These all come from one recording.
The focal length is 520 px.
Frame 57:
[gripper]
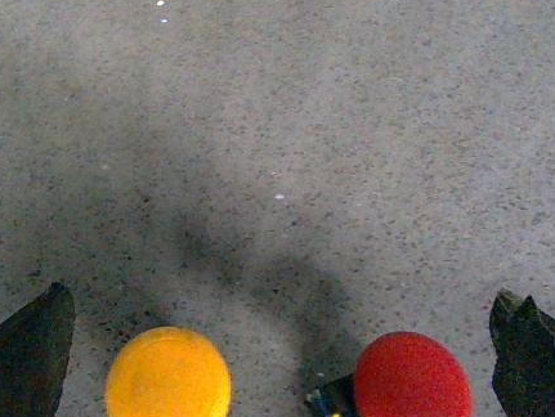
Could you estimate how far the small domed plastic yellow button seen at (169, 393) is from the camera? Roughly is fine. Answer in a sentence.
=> From where the picture was taken, the small domed plastic yellow button seen at (169, 393) is about 15 cm away.
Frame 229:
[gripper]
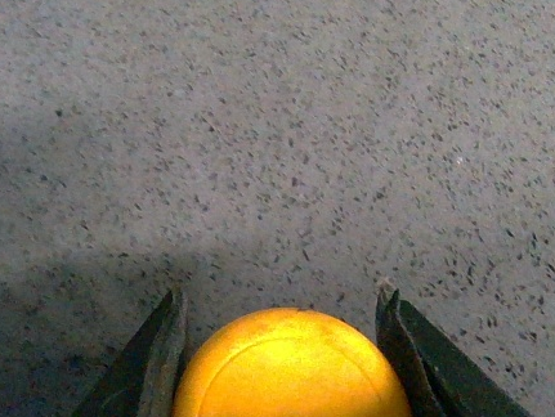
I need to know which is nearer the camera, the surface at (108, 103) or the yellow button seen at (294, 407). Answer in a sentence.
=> Between the surface at (108, 103) and the yellow button seen at (294, 407), the one that comes first in depth is the yellow button seen at (294, 407).
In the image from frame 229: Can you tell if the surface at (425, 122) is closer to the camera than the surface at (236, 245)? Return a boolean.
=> false
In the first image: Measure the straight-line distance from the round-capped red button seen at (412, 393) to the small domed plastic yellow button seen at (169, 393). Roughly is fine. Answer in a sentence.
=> The vector from the round-capped red button seen at (412, 393) to the small domed plastic yellow button seen at (169, 393) has a length of 7 cm.
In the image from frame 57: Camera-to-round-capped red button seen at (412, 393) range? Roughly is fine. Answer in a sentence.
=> The camera is separated from the round-capped red button seen at (412, 393) by 16 cm.
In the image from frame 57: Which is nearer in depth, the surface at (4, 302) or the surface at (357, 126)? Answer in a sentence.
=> Out of the surface at (4, 302) and the surface at (357, 126), closest to the camera is the surface at (4, 302).
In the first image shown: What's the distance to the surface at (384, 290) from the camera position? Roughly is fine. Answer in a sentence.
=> The camera sees the surface at (384, 290) at a depth of 26 cm.
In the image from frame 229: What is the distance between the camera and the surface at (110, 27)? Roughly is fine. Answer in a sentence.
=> The range from the camera to the surface at (110, 27) is 21 cm.
